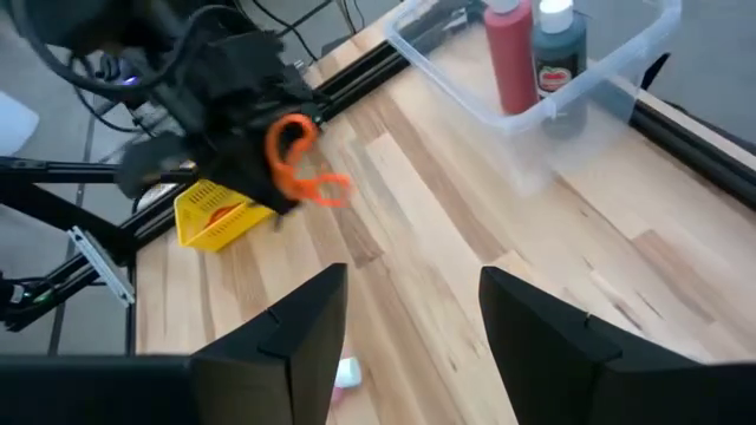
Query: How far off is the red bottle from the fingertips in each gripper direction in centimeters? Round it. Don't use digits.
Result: twelve centimetres right, nine centimetres up and thirty-five centimetres forward
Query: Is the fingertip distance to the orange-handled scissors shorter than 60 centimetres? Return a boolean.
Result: true
